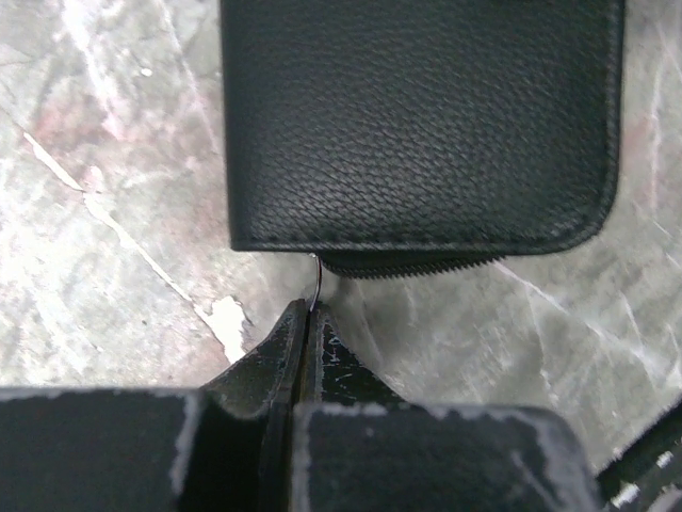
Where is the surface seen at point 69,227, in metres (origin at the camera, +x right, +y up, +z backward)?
(-0.090, 0.009, -0.150)

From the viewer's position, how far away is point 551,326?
0.516ft

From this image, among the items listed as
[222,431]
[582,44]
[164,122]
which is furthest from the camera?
[164,122]

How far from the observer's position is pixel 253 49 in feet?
0.409

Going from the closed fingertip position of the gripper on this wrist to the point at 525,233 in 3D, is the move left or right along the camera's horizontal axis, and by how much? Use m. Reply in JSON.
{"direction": "right", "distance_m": 0.054}

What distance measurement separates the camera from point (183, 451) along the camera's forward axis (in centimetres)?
3.2

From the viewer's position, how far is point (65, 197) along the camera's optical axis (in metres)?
0.149

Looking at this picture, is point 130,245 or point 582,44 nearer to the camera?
point 582,44

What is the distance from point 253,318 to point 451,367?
0.069 m

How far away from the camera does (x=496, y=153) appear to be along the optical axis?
114mm

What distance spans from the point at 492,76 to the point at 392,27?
28mm

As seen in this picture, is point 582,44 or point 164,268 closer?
point 582,44

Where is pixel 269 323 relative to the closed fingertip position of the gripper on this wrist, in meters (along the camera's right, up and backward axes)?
(-0.015, -0.004, -0.005)

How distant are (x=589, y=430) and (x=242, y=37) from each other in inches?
6.65

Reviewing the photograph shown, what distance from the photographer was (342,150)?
0.398 feet

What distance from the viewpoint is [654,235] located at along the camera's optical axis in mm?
157

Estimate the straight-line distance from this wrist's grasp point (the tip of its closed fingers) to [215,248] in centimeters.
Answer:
3.9

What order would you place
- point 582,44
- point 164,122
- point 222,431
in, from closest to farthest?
point 222,431
point 582,44
point 164,122

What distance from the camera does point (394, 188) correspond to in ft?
0.391

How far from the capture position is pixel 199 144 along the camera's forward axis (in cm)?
15.0

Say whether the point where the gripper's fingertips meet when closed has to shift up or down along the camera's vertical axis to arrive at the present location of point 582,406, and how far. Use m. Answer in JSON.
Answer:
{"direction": "down", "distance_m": 0.034}

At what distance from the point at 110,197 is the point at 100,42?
0.165ft

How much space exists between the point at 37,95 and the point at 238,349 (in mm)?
106

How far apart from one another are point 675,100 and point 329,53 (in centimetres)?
12.0

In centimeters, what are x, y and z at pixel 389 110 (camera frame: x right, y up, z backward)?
(1.2, 3.7, -11.9)

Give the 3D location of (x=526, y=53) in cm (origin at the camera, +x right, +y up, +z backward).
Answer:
(4.5, 4.9, -11.2)

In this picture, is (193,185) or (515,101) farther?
(193,185)
